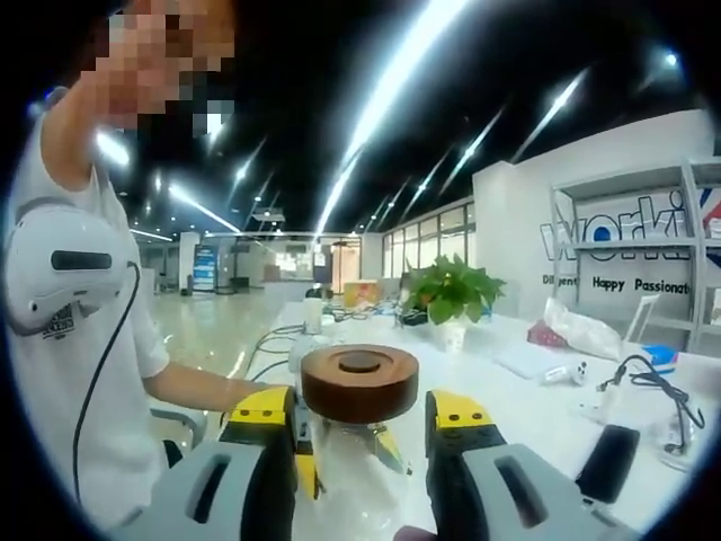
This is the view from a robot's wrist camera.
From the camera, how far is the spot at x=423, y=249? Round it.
19 feet
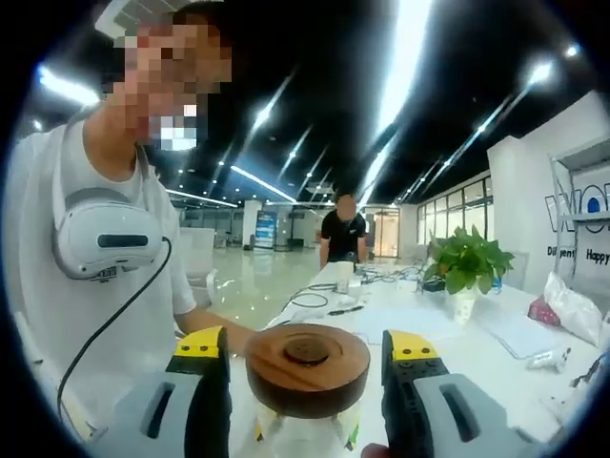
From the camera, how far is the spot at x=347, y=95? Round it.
7 feet
